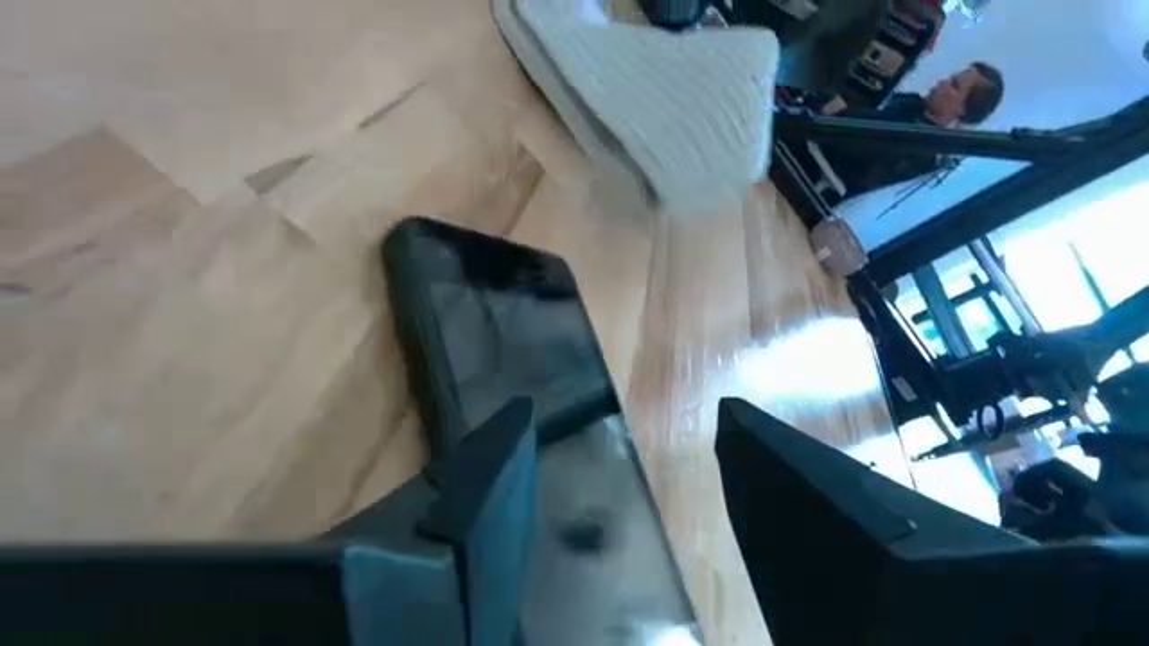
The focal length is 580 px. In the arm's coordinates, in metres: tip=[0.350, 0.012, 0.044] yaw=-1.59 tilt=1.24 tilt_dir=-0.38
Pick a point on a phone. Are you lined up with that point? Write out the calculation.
Phone: at (492, 322)
Where the gripper would land if lowered straight down: (480, 508)
Offset right in the image ≈ -0.008 m (measured in the arm's xy plane; from this camera angle, the point appears right of the landing spot)
Offset up in the image ≈ 0.049 m
Image right, in the arm's axes = (cos(yaw), sin(yaw)) = (cos(-1.59), sin(-1.59)) = (-0.019, -1.000)
Image up, in the arm's axes = (-sin(yaw), cos(yaw)) = (1.000, -0.019)
Move = offset right * image right + offset up * image up = -0.008 * (-0.019, -1.000) + 0.049 * (1.000, -0.019) = (0.049, 0.007) m
New position = tip + move = (0.350, 0.012) + (0.049, 0.007) = (0.399, 0.019) m
Length of the move = sqrt(0.049^2 + 0.007^2) = 0.049 m
Lined up (within 0.02 m)? 0.049 >= 0.02, so no
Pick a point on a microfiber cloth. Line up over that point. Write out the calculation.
Microfiber cloth: at (659, 96)
Where the gripper would land if lowered straight down: (480, 508)
Offset right in the image ≈ 0.046 m
Offset up in the image ≈ 0.210 m
Image right, in the arm's axes = (cos(yaw), sin(yaw)) = (cos(-1.59), sin(-1.59)) = (-0.019, -1.000)
Image up, in the arm's axes = (-sin(yaw), cos(yaw)) = (1.000, -0.019)
Move = offset right * image right + offset up * image up = 0.046 * (-0.019, -1.000) + 0.210 * (1.000, -0.019) = (0.209, -0.050) m
New position = tip + move = (0.350, 0.012) + (0.209, -0.050) = (0.559, -0.038) m
Length of the move = sqrt(0.209^2 + (-0.050)^2) = 0.215 m
Lined up before moving (within 0.02 m)? 0.215 >= 0.02, so no
